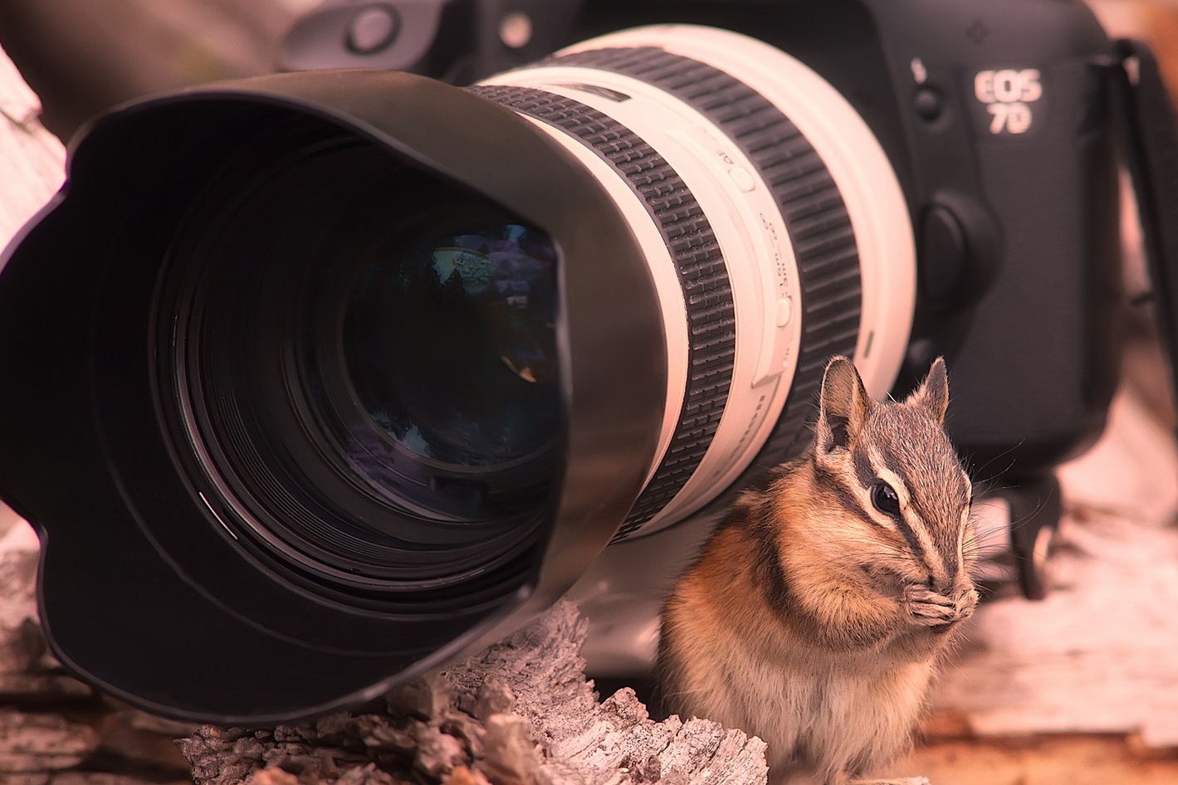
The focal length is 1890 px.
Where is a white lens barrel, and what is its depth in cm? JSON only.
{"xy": [735, 232], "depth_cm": 36.4}
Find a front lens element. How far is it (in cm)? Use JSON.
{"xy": [367, 371], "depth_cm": 34.9}
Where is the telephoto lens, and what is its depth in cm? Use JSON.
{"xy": [417, 352], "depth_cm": 35.0}
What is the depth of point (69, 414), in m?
0.34
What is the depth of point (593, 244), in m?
0.30
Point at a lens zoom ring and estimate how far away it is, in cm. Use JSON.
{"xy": [686, 264], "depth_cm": 34.5}
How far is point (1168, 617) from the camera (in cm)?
48.7
